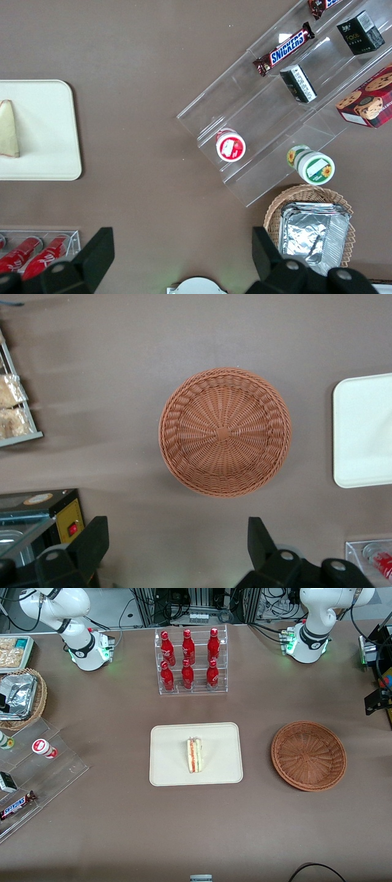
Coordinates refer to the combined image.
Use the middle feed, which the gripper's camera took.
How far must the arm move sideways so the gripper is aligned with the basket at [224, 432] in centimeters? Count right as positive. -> 7.8
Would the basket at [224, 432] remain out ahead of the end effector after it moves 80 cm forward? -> No.
